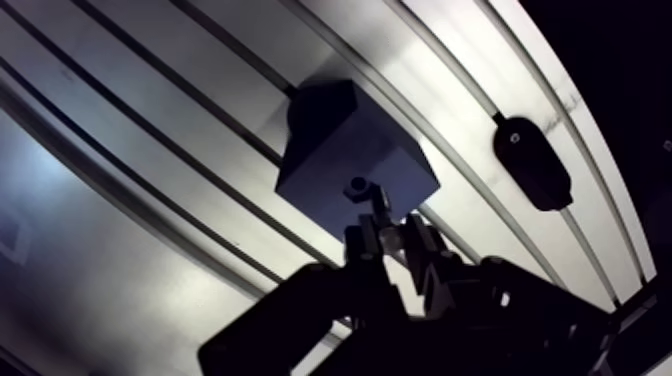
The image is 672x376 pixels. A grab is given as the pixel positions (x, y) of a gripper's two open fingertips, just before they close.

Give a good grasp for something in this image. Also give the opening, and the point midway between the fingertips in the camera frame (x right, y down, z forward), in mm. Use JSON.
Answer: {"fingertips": [[505, 189], [560, 139]], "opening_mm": 67, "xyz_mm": [180, -23, 291]}

